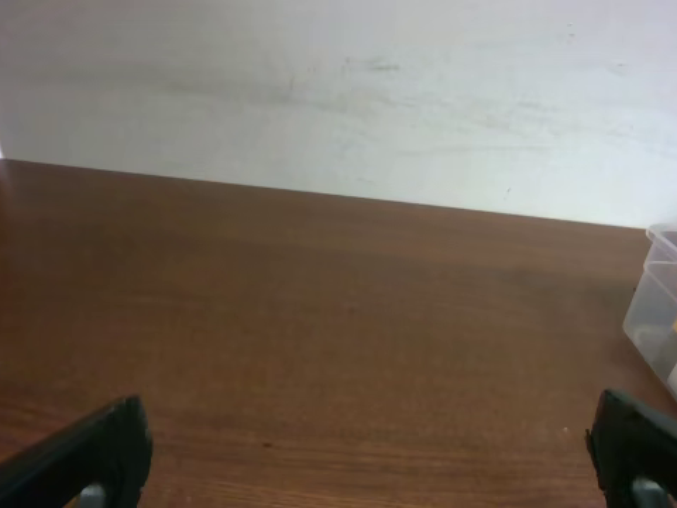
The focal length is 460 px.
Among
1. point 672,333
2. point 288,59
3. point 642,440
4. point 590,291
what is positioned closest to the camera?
point 642,440

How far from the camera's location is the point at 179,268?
18.09 inches

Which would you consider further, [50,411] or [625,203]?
[625,203]

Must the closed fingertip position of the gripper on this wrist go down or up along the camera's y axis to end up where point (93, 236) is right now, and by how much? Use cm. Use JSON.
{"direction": "up", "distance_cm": 5.3}

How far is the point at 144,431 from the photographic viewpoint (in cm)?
9.8

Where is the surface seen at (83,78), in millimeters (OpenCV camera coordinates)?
(-326, -227, 616)

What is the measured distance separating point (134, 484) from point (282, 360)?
26.3cm

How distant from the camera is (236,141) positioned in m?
0.626

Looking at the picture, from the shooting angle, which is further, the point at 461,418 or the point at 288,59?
the point at 288,59

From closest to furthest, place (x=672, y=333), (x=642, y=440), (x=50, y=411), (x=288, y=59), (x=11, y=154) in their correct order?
(x=642, y=440) < (x=50, y=411) < (x=672, y=333) < (x=288, y=59) < (x=11, y=154)

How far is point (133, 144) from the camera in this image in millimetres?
648

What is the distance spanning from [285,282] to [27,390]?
0.692ft

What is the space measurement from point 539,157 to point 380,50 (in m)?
0.246

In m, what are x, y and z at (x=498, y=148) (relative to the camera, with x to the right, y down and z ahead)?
(0.210, -0.137, 0.583)

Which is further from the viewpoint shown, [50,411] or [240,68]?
[240,68]

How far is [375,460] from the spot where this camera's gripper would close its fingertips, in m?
0.207

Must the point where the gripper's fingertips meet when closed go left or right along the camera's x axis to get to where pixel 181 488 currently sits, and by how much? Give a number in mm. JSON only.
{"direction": "left", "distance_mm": 94}

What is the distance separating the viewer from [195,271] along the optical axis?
0.455 meters

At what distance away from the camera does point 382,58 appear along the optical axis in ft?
1.810

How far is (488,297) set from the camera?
439 mm

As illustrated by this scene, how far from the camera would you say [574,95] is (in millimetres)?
539

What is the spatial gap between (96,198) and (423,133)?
0.420 meters

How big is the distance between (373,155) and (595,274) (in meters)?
0.310

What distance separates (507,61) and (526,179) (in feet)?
0.509

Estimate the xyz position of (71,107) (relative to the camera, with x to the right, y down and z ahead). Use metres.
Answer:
(-0.354, -0.194, 0.637)

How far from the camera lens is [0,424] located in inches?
11.77

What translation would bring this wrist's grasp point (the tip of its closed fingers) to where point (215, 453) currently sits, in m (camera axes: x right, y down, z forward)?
(-0.081, 0.086, 0.187)
